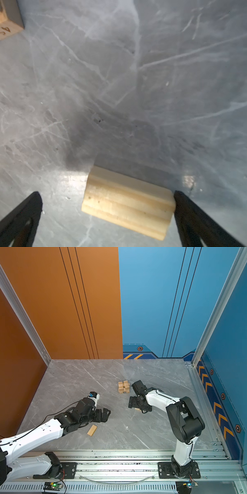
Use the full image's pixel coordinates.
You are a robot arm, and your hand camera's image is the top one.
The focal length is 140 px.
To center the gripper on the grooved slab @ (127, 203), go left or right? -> The grooved slab @ (127, 203)? right.
